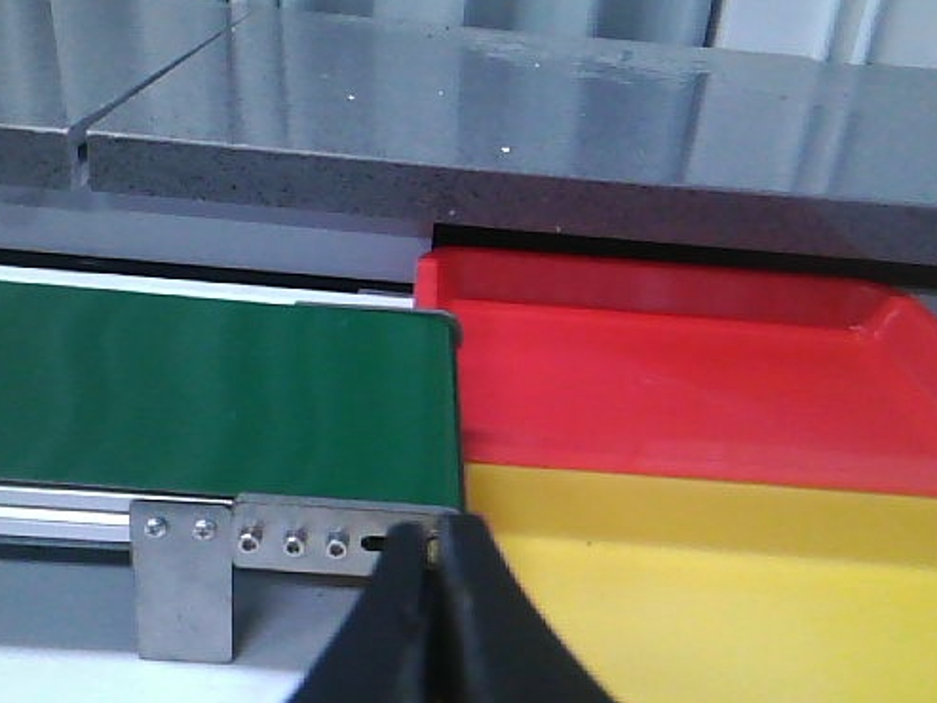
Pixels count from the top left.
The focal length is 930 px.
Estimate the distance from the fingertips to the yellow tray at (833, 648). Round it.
30 centimeters

